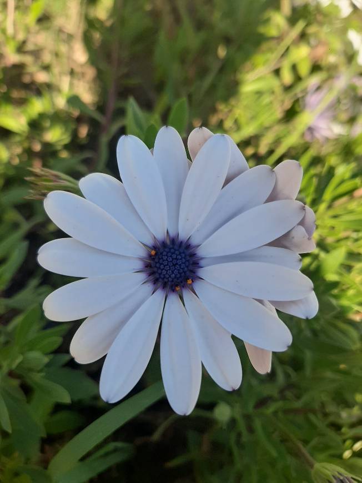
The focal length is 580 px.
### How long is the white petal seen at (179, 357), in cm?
2.8 cm

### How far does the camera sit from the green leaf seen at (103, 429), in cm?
14.4 cm

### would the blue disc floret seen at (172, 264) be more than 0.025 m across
No

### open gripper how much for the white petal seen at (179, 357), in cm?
0.9 cm

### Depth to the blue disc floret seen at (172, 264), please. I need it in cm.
14.7 cm

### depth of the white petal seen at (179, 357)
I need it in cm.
13.6 cm

